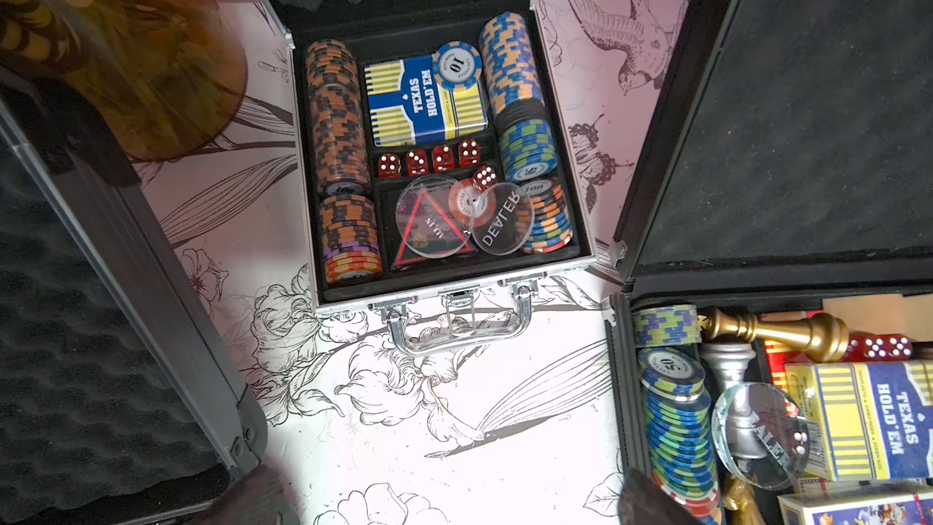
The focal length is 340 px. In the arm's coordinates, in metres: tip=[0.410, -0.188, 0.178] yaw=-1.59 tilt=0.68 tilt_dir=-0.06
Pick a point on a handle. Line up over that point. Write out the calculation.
Handle: at (456, 340)
Going straight down, the gripper lands at: (443, 414)
Gap right in the picture ≈ 0.010 m
Gap up in the picture ≈ 0.050 m
Picture right, in the arm's axes = (cos(yaw), sin(yaw)) = (cos(-1.59), sin(-1.59)) = (-0.019, -1.000)
Picture up, in the arm's axes = (-sin(yaw), cos(yaw)) = (1.000, -0.019)
Move = gap right * picture right + gap up * picture up = 0.010 * (-0.019, -1.000) + 0.050 * (1.000, -0.019) = (0.050, -0.011) m
Target = tip + move = (0.410, -0.188) + (0.050, -0.011) = (0.460, -0.199) m
Distance to move = sqrt(0.050^2 + (-0.011)^2) = 0.051 m
Lined up before the move (within 0.02 m)? 0.051 >= 0.02, so no
